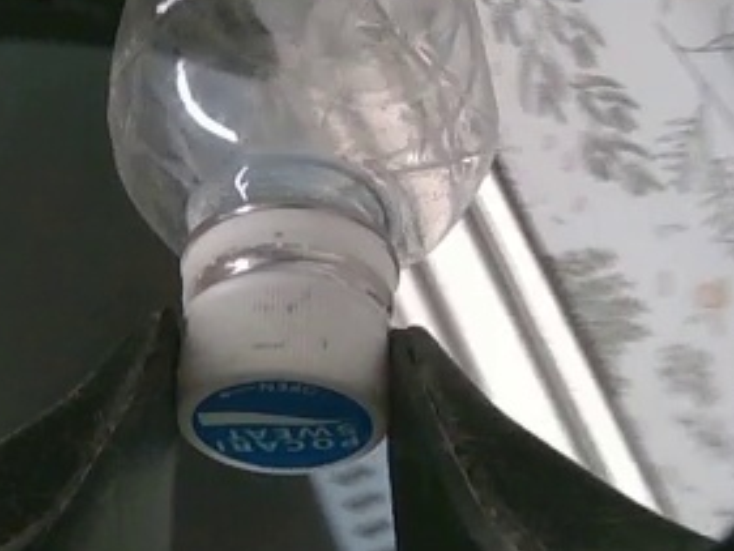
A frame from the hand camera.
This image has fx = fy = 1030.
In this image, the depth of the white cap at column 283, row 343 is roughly 13.1 cm.
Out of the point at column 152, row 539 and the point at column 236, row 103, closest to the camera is the point at column 152, row 539.
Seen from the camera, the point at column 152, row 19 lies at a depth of 15.7 cm.
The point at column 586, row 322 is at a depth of 37.3 cm.
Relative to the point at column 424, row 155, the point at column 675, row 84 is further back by 19.1 cm.
